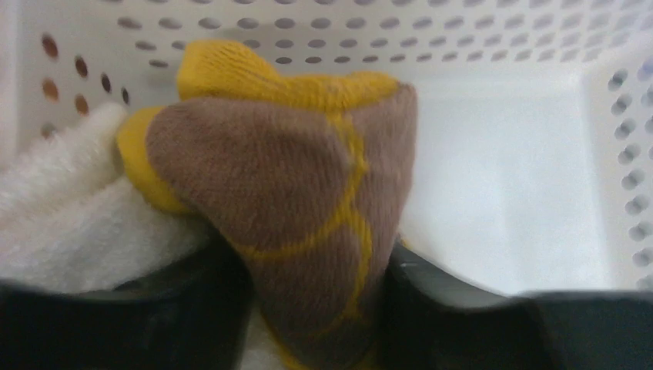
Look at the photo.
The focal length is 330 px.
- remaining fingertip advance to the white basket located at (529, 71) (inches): 3
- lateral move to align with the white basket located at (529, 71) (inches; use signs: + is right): 5
